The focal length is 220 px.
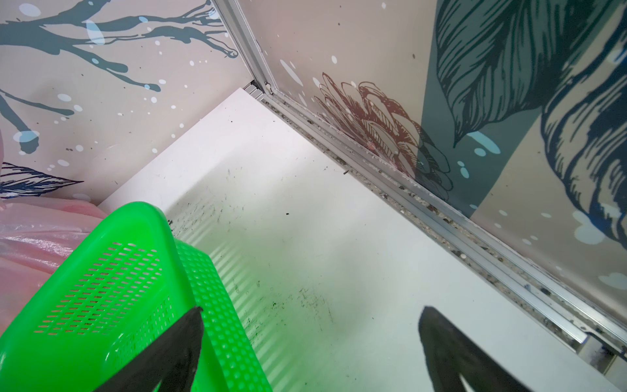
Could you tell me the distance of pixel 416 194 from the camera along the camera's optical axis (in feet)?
1.104

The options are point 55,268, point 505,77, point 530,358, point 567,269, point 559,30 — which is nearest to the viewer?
point 559,30

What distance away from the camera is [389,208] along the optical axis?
0.946 feet

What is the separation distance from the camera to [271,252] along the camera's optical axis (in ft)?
1.003

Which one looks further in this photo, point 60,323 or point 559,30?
point 60,323

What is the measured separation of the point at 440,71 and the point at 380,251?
18.3 centimetres

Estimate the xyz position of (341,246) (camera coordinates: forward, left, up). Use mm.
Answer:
(283, -37, -64)

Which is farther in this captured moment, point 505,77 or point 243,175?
point 243,175

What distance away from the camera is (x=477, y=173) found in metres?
0.229

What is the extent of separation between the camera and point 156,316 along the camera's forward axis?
31.0cm

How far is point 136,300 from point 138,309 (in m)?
0.017

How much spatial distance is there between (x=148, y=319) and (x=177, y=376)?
326 millimetres

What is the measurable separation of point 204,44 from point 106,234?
0.383 meters

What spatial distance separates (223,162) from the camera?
421mm

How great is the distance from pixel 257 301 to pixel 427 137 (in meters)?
0.277

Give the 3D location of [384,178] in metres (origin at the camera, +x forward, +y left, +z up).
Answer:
(0.351, -0.115, 0.020)

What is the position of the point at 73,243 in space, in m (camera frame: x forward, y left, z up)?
(0.331, 0.361, -0.072)

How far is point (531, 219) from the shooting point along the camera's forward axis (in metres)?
0.216

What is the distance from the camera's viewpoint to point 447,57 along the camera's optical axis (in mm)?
168

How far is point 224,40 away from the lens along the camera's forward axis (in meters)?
0.465

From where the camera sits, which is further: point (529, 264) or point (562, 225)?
point (529, 264)

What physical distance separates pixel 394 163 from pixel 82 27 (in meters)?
0.533

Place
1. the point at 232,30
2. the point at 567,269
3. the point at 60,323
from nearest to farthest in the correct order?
the point at 567,269 → the point at 60,323 → the point at 232,30
